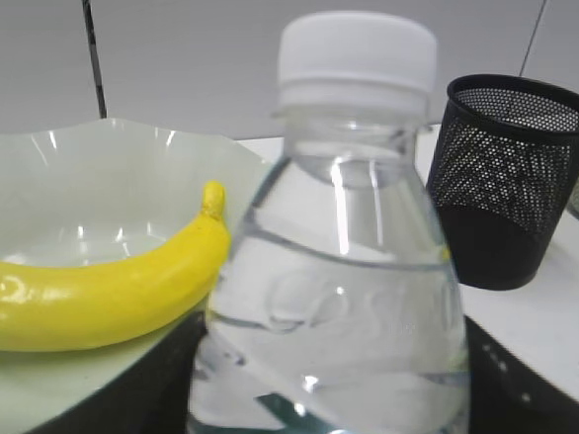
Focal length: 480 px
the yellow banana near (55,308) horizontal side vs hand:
left
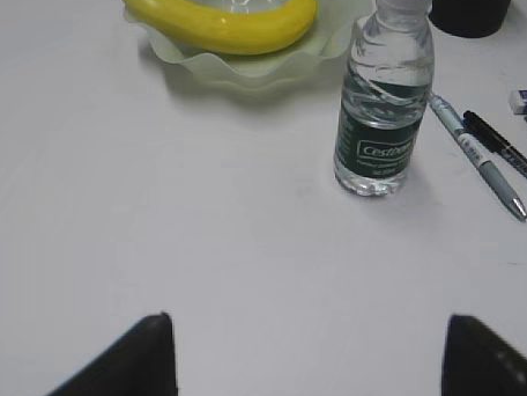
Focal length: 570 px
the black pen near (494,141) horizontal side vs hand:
right
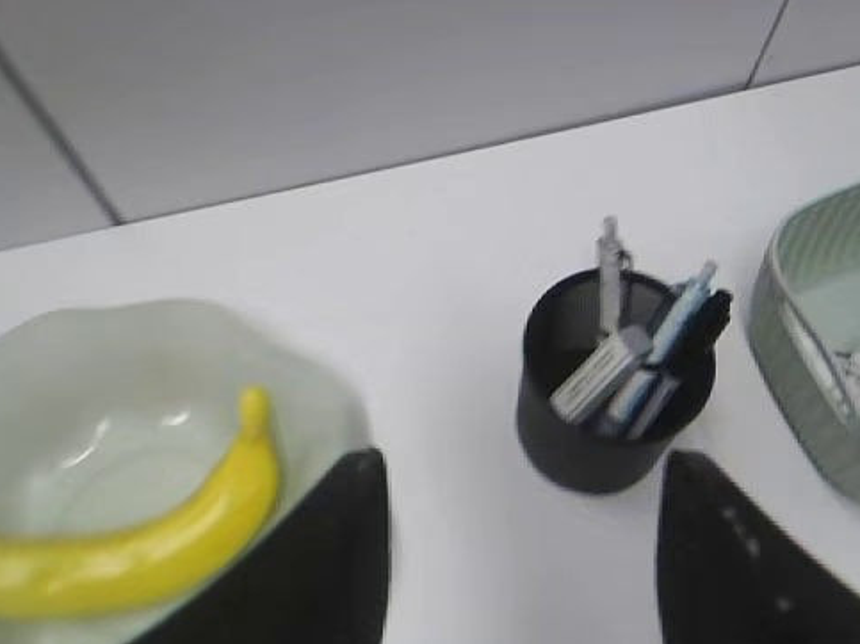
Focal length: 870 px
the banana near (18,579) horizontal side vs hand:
left
